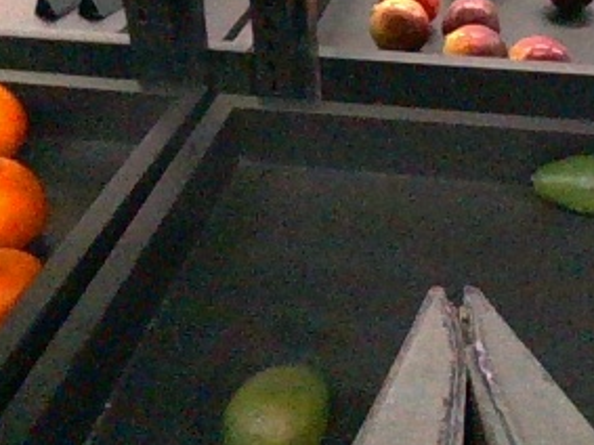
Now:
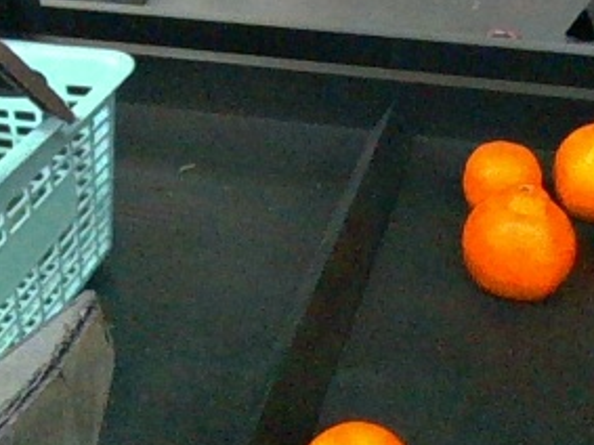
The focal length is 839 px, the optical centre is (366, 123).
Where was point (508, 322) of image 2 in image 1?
hidden
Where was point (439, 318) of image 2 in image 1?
hidden
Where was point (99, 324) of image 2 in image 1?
on the gripper
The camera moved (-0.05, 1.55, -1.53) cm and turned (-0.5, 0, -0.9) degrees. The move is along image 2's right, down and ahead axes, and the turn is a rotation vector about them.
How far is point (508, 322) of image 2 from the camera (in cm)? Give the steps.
Same point in image 1: hidden, so can't triangulate
Estimated depth: about 69.6 cm
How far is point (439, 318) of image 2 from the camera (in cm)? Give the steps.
Same point in image 1: hidden, so can't triangulate
Estimated depth: about 70.2 cm
